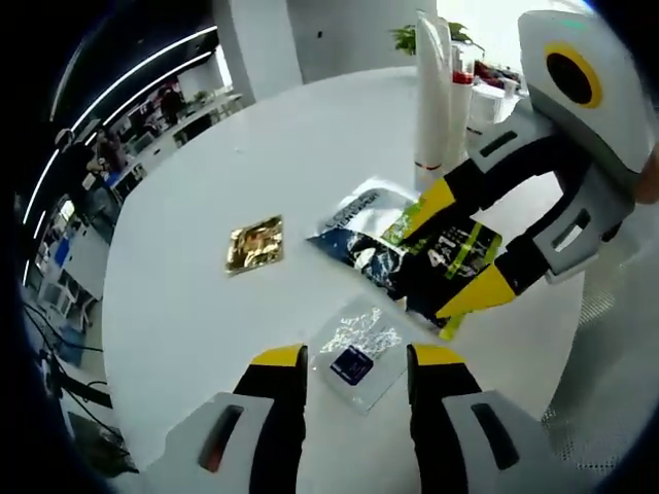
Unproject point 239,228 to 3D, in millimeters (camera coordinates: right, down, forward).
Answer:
(-132, -29, 232)

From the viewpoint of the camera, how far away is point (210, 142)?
20.02 inches

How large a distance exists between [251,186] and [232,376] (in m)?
0.250

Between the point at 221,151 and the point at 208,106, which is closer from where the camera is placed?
the point at 221,151

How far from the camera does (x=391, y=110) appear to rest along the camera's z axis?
407 millimetres

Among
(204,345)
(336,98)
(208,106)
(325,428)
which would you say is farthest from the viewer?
(208,106)

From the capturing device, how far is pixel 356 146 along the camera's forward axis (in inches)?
12.08

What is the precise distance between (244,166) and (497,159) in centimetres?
37.7

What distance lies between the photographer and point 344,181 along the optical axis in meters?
0.254

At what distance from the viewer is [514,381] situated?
0.342ft

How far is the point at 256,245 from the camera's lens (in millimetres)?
211

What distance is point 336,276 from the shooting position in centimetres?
17.9

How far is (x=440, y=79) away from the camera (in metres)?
0.125

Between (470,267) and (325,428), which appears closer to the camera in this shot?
(325,428)

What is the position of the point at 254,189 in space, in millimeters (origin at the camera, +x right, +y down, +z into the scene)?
(-136, -90, 277)

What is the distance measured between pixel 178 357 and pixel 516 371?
0.293 metres

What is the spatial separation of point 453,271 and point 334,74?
324.4cm

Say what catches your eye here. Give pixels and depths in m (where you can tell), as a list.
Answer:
- round white table (309, 134): 0.366 m
- tall white tube (432, 93): 0.135 m
- gold foil sachet (254, 244): 0.213 m
- small clear sachet (359, 350)
